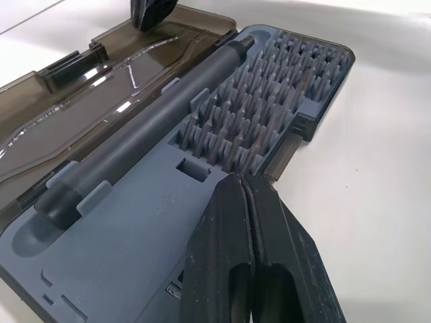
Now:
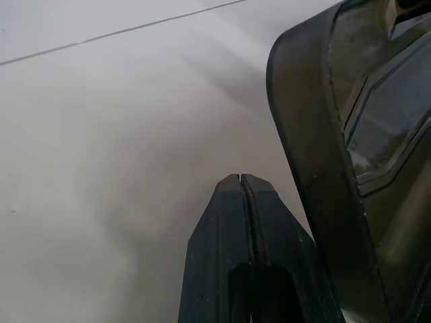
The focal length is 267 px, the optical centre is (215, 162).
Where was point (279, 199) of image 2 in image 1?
on the gripper
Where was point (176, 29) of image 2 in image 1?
out of view
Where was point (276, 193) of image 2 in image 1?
on the gripper
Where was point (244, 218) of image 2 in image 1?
on the gripper
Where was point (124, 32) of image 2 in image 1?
out of view
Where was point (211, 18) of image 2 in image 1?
out of view
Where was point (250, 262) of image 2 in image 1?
on the gripper
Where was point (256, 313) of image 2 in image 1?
on the gripper
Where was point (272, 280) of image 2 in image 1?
on the gripper
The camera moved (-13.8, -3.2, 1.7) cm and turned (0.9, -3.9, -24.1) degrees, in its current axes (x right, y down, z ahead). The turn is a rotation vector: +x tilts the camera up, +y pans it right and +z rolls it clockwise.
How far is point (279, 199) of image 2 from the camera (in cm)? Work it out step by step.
Same point in image 1: it moves with the camera, so can't triangulate
Depth: about 7.2 cm
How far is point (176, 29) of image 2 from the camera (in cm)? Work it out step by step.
Same point in image 1: out of view, so can't triangulate
Depth: about 18.6 cm
